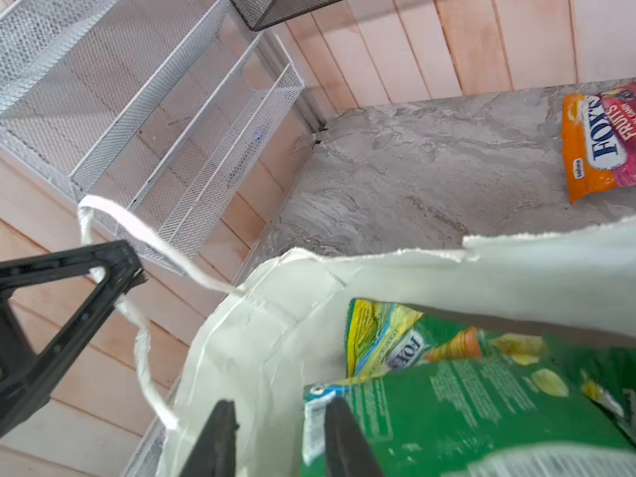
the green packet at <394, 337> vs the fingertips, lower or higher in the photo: higher
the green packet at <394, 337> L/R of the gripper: right
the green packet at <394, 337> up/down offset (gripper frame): 67 millimeters down
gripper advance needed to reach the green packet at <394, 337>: 90 millimeters
